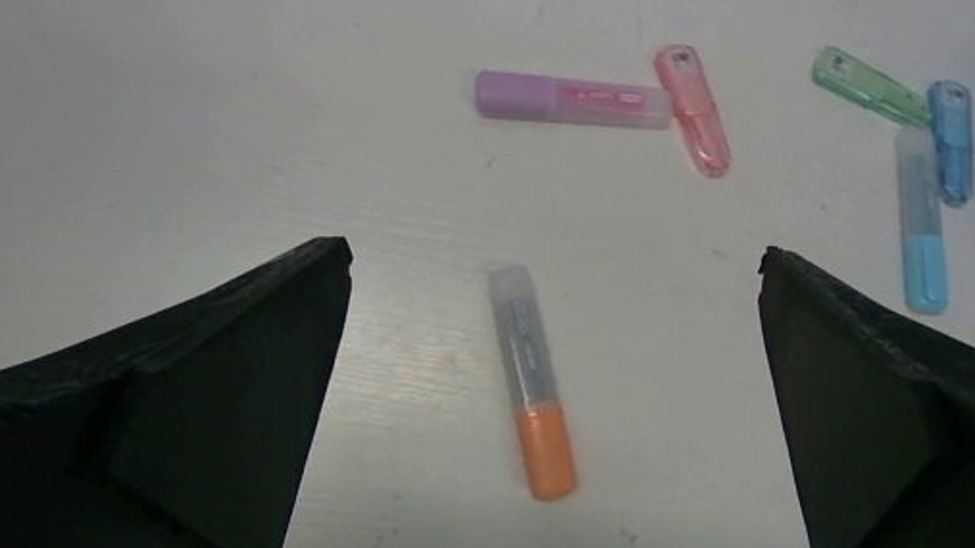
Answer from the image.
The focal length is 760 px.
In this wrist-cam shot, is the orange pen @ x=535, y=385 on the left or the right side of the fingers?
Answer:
left
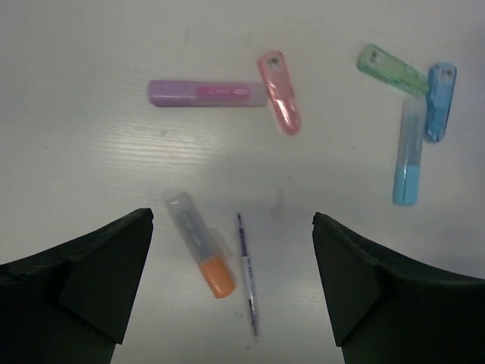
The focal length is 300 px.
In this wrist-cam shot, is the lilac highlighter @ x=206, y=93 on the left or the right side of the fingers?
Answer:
left
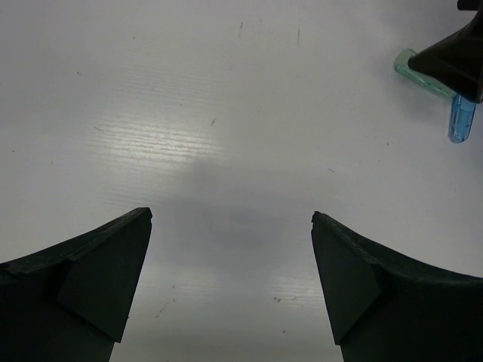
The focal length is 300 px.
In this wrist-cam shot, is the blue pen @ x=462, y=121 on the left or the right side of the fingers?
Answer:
right
